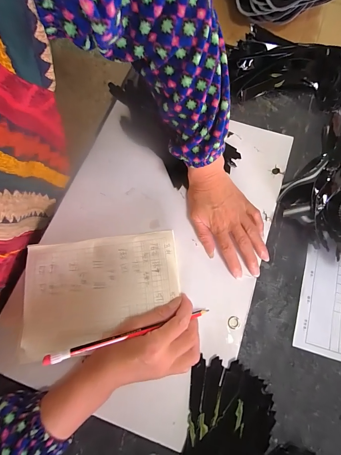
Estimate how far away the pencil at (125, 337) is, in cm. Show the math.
Edges: (42, 362), (206, 312)
Actual span across the line of sight ≈ 19.6 cm
Span in the image = √((206 - 42)² + (362 - 312)²) = 171 px
Focal length ≈ 250 px
Distance = focal length × actual span / span in the image = 250 × 19.6 / 171 = 28.7 cm
